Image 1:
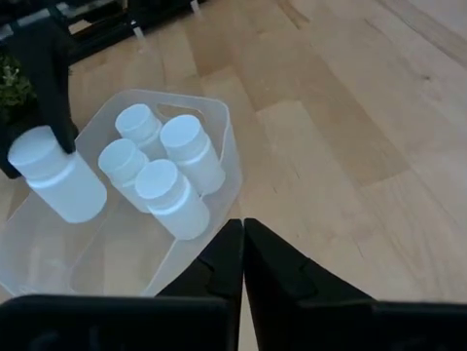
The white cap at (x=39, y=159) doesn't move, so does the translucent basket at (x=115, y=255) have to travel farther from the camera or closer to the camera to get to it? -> Closer
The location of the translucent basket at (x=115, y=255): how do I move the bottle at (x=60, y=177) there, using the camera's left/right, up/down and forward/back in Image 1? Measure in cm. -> 1.2 centimeters to the right, 7.4 centimeters down and 8.8 centimeters forward
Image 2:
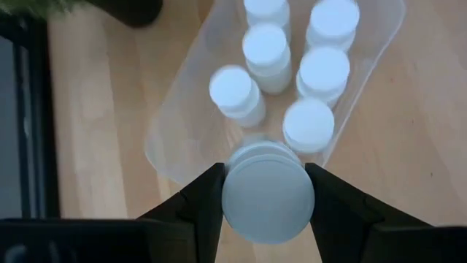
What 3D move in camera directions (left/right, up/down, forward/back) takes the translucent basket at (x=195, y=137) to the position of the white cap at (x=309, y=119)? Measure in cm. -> 9.9 centimeters to the right, 1.5 centimeters up and 9.8 centimeters back
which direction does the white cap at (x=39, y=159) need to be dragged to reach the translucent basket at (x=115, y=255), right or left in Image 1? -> Right
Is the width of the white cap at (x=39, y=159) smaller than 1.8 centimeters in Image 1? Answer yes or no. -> No
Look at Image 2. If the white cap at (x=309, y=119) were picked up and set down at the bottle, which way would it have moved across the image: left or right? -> Left
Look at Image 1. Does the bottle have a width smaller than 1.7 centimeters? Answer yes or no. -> No
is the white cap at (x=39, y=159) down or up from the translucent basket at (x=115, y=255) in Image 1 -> Up
